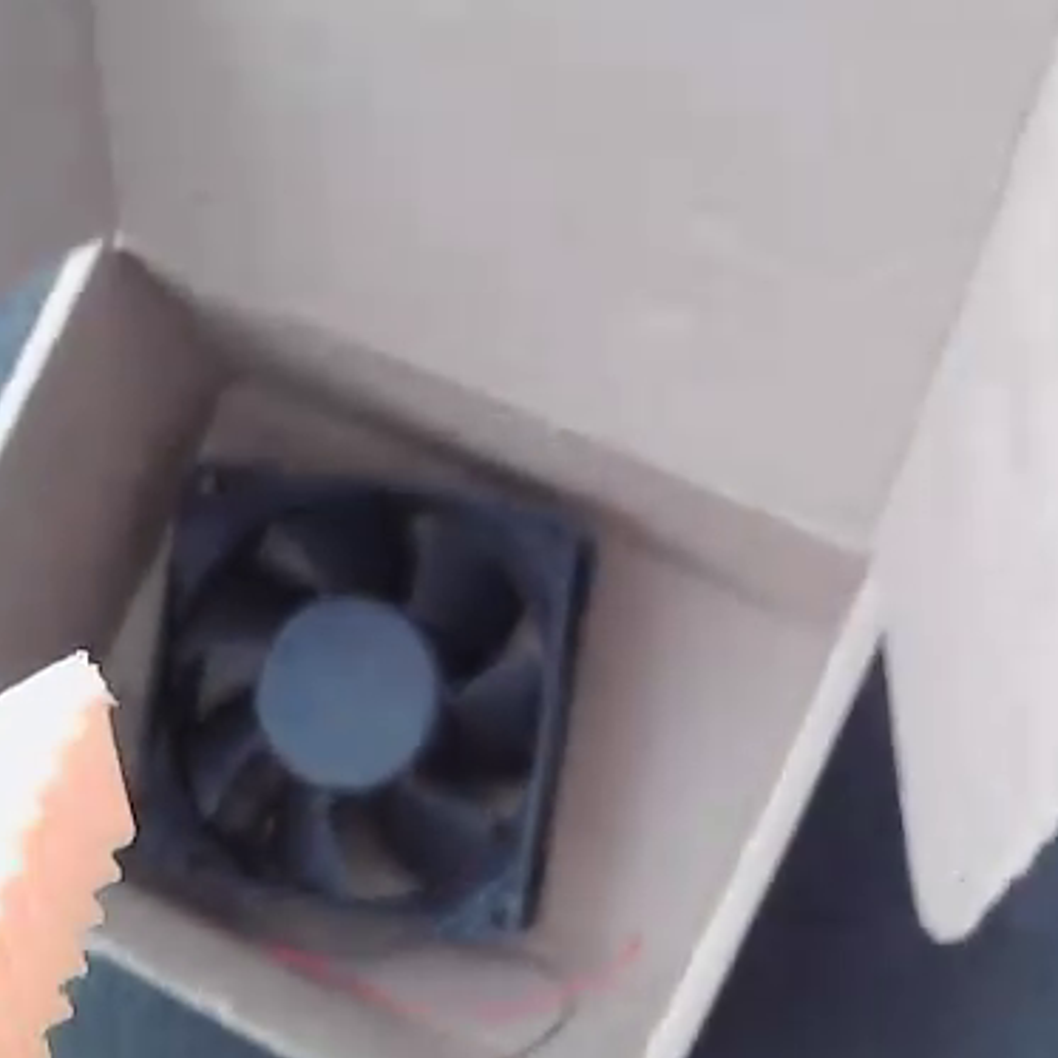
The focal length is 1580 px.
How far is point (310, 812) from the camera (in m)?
0.33
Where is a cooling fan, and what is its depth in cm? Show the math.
Pixel: (361, 699)
Edge pixels: (336, 906), (388, 487)
Apparent size = √((388 - 336)² + (906 - 487)²) = 422 px
Real size ≈ 9.5 cm
Distance from the camera = focal length × real size / apparent size = 1580 × 9.5 / 422 = 35.6 cm
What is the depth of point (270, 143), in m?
0.26
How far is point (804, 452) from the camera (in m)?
0.27
